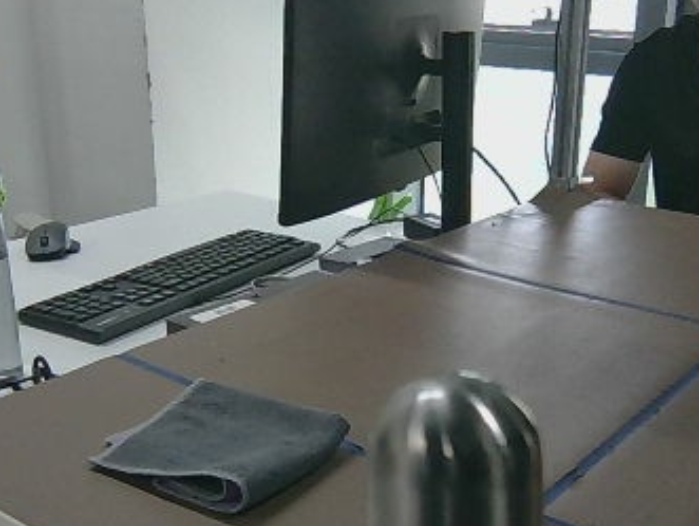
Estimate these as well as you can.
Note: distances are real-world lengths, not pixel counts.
### How far does the spot at [433, 34] sit from the spot at [39, 362]?
Approx. 710 millimetres.

### Report the depth value at the spot at [5, 298].
Approx. 1026 millimetres.

### What's the z-distance of the spot at [444, 389] from the camera?
Approx. 117 millimetres.

### Depth to the spot at [433, 34], please.
Approx. 1327 millimetres.

### What's the distance to the spot at [577, 374] from the camera position?
Approx. 791 millimetres.

### Work out how far the spot at [262, 446] is from the spot at [5, 298].
Approx. 487 millimetres.

